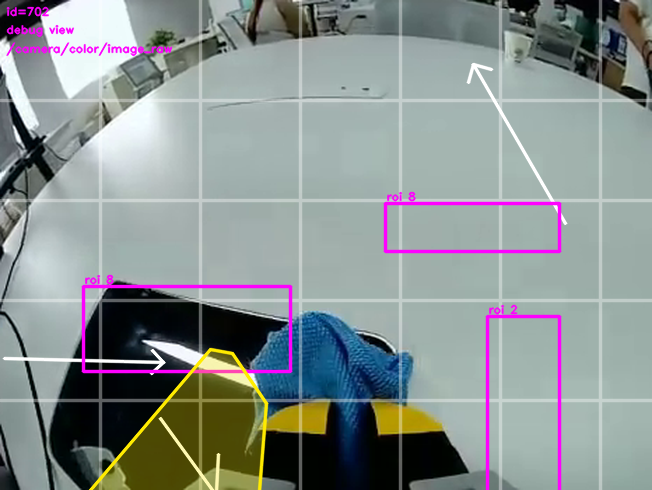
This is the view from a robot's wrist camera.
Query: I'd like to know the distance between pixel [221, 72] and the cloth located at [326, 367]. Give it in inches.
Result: Approximately 31.3 inches.
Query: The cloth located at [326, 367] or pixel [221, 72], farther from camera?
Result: Pixel [221, 72].
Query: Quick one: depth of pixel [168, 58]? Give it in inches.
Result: Approximately 109.3 inches.
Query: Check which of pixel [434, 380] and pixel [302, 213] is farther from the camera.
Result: Pixel [302, 213].
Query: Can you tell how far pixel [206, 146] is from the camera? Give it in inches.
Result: Approximately 12.9 inches.
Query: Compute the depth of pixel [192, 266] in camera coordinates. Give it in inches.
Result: Approximately 7.7 inches.
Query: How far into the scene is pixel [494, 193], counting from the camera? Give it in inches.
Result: Approximately 8.1 inches.
